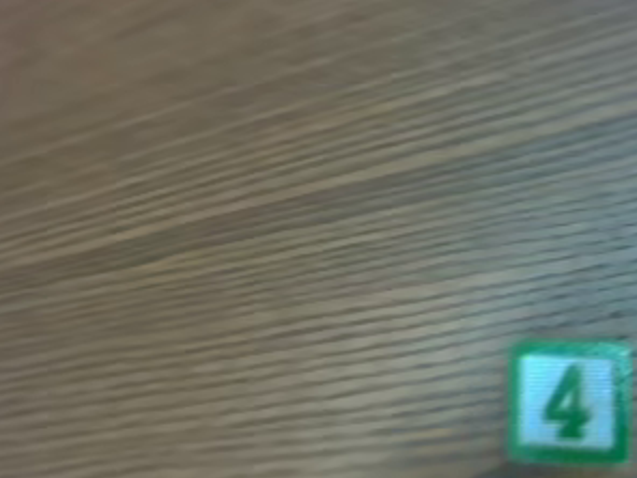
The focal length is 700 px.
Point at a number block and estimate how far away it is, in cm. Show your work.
Location: (571, 375)
Edge pixels: (570, 341), (570, 464)
Size in pixels = 464 - 341 = 123 px
True size ≈ 3.0 cm
Depth = focal length * true size / size in pixels = 700 * 3.0 / 123 = 17.1 cm
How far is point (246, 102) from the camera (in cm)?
24.4
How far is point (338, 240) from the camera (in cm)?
22.7
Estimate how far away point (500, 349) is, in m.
0.21
